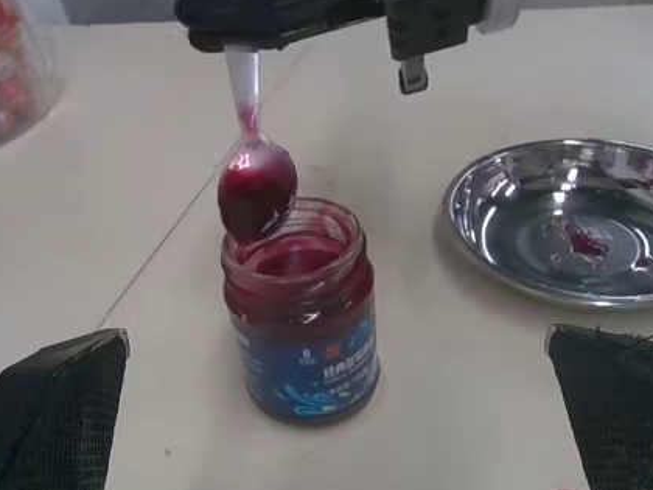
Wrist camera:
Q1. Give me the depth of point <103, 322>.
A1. 0.31 m

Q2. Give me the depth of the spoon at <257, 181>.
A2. 0.21 m

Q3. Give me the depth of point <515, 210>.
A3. 0.34 m

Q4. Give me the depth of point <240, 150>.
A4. 0.21 m

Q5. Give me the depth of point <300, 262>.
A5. 0.23 m

